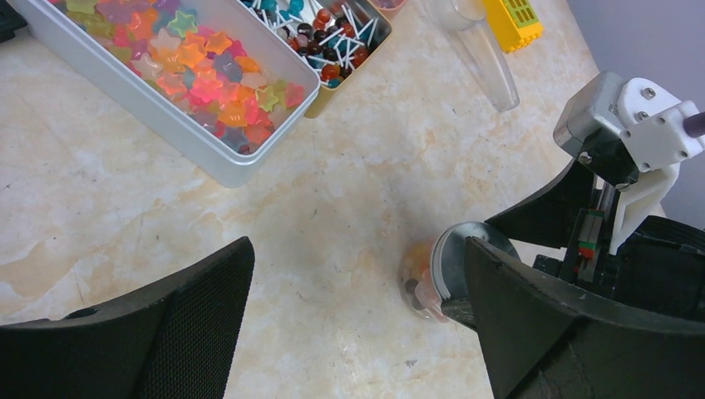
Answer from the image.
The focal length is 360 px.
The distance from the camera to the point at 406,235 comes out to 35.0 centimetres.
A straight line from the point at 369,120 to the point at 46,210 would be 26.9 centimetres long.
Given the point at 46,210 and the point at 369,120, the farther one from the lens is the point at 369,120.
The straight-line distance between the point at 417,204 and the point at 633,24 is 56.3 centimetres.
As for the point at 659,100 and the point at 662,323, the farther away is the point at 659,100.
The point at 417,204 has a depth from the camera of 36.5 centimetres.
